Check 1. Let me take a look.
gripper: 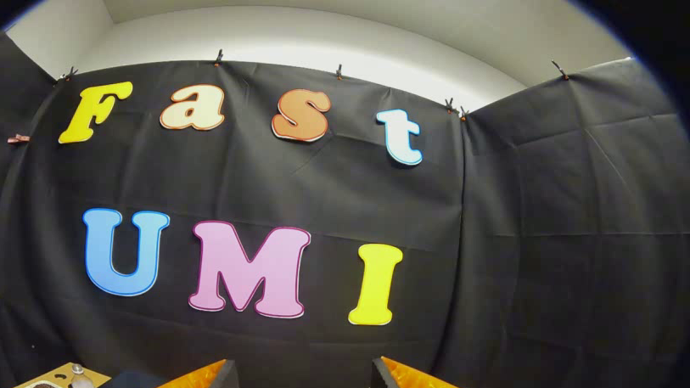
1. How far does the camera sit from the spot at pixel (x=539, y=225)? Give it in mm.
726 mm.
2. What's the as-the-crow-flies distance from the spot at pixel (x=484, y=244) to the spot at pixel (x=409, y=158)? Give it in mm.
439 mm.
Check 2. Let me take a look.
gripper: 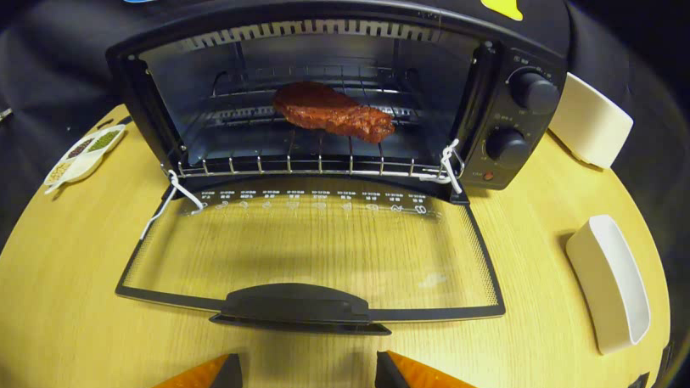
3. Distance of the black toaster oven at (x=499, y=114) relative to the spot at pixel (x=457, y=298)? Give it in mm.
161 mm.
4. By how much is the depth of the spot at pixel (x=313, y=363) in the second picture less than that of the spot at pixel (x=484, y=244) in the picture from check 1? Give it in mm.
759 mm.
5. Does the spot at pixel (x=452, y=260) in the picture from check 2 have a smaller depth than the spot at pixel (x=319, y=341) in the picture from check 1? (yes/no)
Yes.
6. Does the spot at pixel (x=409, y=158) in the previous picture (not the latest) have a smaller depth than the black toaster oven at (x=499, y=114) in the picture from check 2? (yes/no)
No.
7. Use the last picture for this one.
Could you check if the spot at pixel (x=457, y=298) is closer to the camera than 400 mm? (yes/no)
Yes.
